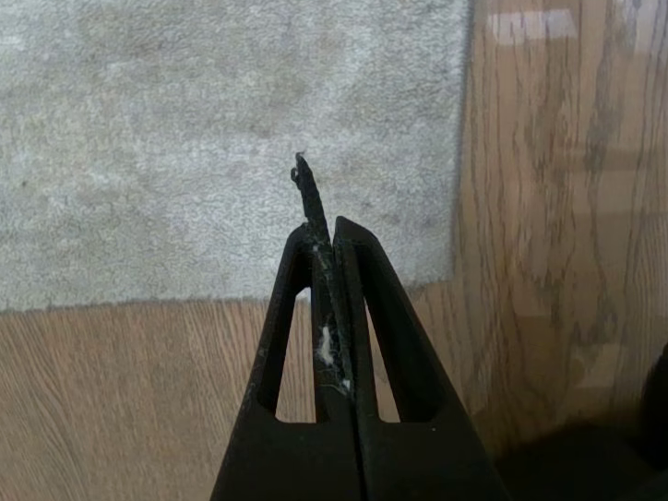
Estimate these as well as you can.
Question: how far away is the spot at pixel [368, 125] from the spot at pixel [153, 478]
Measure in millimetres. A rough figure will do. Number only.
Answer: 397

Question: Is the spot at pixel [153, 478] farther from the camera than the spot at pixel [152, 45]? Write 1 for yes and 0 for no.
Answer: 1

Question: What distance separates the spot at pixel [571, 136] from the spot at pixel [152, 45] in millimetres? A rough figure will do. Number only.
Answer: 316

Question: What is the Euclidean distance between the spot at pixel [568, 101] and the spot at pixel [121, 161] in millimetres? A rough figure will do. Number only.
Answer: 336

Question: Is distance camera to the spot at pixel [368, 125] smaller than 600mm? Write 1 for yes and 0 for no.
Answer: 1

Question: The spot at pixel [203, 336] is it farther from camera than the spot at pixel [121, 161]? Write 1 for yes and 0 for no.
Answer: 1

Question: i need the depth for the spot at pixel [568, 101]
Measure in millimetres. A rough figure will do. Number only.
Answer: 462

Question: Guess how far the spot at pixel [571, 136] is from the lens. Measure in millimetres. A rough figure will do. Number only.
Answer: 472

